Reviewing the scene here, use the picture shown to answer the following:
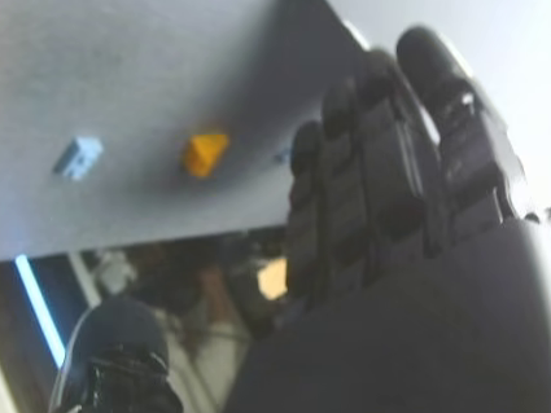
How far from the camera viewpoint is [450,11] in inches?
7.58

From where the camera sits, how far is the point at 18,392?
546 mm

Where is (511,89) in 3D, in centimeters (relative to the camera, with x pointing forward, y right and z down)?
(17.6, 10.2, -5.1)

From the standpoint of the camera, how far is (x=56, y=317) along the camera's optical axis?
0.63 metres

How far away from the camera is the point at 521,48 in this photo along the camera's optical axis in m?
0.17

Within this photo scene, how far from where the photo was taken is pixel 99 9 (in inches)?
8.68

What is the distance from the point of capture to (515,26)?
176mm

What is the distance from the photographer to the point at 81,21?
0.22 meters

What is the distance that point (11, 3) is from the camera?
0.20m

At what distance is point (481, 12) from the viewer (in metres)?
0.18

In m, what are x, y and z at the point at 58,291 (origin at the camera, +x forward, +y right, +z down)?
(0.662, -0.313, 0.125)
